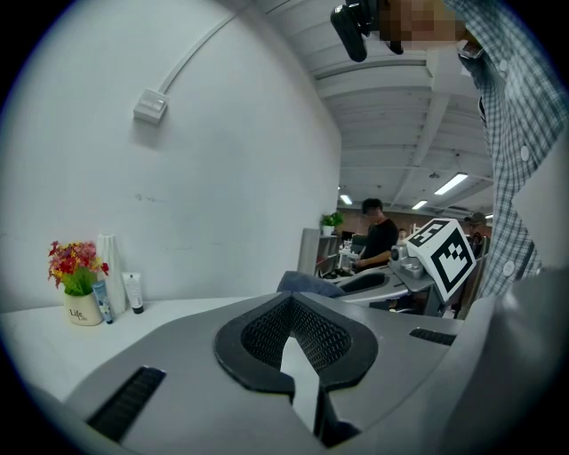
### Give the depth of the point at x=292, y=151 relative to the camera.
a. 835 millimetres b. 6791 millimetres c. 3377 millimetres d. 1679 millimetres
a. 835 millimetres

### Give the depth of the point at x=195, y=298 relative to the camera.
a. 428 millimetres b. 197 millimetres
a. 428 millimetres

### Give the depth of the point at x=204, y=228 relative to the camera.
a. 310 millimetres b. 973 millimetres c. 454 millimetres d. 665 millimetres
c. 454 millimetres

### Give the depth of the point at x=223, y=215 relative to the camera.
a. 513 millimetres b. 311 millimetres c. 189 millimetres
a. 513 millimetres

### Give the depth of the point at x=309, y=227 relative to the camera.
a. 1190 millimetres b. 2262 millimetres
a. 1190 millimetres

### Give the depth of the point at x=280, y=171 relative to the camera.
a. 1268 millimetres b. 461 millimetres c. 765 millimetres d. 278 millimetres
c. 765 millimetres

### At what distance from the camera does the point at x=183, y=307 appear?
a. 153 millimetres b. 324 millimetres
b. 324 millimetres

